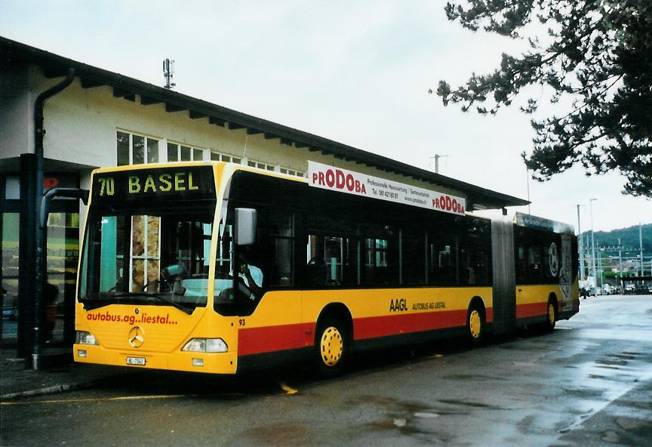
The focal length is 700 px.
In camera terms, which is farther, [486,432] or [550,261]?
[550,261]

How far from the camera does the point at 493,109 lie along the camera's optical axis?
45.1ft

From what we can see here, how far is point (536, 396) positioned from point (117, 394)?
553 cm

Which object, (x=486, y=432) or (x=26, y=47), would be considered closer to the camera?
(x=486, y=432)

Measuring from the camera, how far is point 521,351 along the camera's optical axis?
14.8m

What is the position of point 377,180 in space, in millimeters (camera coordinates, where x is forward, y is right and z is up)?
(12641, 934, 771)

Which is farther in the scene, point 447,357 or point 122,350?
point 447,357

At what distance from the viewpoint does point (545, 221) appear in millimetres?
20781

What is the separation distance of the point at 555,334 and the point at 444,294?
630cm

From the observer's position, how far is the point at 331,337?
11.0 m

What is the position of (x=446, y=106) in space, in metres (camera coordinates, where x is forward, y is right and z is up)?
(13.78, 2.37, 2.31)

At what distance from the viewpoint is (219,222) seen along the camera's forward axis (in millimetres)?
8812

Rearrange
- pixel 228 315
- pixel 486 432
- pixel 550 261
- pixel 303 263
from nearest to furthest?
pixel 486 432, pixel 228 315, pixel 303 263, pixel 550 261

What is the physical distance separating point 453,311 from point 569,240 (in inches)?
368

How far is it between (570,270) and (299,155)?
9632 millimetres

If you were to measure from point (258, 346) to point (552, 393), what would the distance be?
3.98m

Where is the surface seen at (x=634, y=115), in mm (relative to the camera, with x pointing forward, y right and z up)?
(13914, 6133, 2155)

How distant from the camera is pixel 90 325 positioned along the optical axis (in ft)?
30.8

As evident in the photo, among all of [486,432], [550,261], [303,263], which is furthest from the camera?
[550,261]

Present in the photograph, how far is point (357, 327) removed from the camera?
11539 mm

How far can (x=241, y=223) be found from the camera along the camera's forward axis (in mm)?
8719

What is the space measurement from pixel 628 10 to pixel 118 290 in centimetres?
802

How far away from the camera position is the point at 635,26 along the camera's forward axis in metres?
10.1
